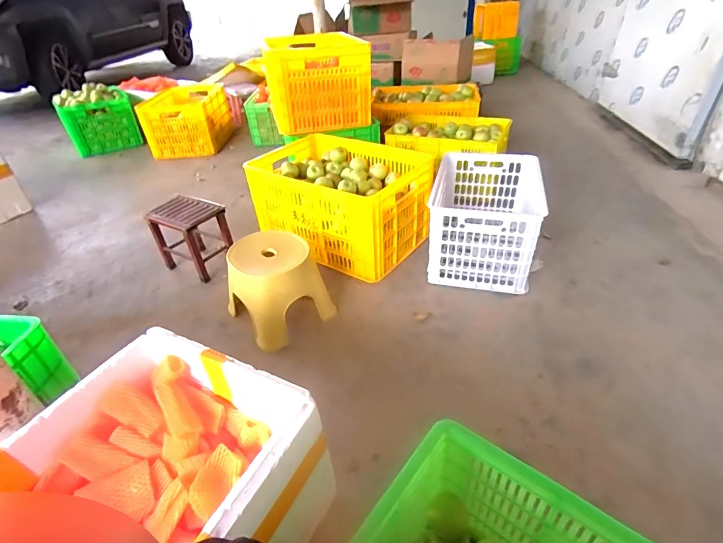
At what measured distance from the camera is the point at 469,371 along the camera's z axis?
1.013m

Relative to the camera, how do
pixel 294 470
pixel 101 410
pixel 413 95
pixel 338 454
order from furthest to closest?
pixel 413 95, pixel 338 454, pixel 101 410, pixel 294 470

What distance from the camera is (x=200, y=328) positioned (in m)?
1.230

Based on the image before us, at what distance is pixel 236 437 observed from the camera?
2.438ft

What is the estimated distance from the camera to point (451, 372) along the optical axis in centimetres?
101.7

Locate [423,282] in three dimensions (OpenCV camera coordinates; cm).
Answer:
(21.3, 3.8, 135.4)

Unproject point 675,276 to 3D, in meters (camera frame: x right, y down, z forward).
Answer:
(1.035, 0.016, 1.293)

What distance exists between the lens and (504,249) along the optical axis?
119.8 cm

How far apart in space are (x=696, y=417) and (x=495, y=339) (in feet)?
1.483

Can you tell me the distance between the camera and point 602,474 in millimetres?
794

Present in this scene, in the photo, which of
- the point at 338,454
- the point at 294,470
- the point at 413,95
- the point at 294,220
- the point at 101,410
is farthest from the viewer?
the point at 413,95

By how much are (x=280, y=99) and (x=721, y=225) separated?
1800 millimetres

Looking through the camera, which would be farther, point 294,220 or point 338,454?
point 294,220

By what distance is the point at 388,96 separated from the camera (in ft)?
7.416

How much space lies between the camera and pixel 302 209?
1.381 m

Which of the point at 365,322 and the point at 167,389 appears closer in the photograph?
the point at 167,389

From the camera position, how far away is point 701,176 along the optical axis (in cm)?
172.6

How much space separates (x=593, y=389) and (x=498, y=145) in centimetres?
111.4

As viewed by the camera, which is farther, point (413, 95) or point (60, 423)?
point (413, 95)

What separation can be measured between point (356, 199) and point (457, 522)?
2.874 ft

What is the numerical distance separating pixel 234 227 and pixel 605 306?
1445 mm

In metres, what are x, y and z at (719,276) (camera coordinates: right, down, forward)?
(1.146, 0.015, 1.254)

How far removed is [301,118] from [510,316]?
3.874 ft
